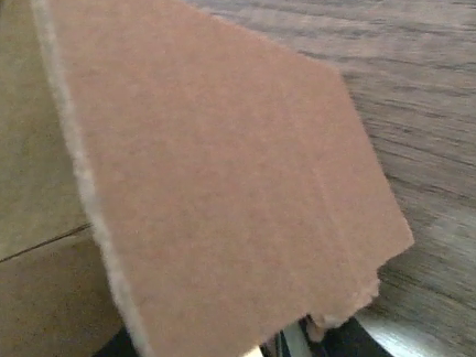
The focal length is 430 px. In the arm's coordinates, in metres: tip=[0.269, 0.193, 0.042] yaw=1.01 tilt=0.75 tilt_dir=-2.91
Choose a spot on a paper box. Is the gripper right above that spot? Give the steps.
Paper box: at (101, 108)
Spot straight below the gripper: (303, 252)
Gap right in the picture ≈ 0.018 m (measured parallel to the ground, though from here the point appears left of the landing spot)
Gap up in the picture ≈ 0.032 m
Picture right, in the arm's axes = (cos(yaw), sin(yaw)) = (cos(1.01), sin(1.01)) = (0.532, 0.847)
Picture up, in the arm's axes = (-sin(yaw), cos(yaw)) = (-0.847, 0.532)
Move = gap right * picture right + gap up * picture up = 0.018 * (0.532, 0.847) + 0.032 * (-0.847, 0.532) = (-0.018, 0.032) m
New position = tip + move = (0.269, 0.193) + (-0.018, 0.032) = (0.251, 0.225) m
Distance to move = sqrt((-0.018)^2 + 0.032^2) = 0.037 m
Lined up (within 0.02 m)? 0.037 >= 0.02, so no
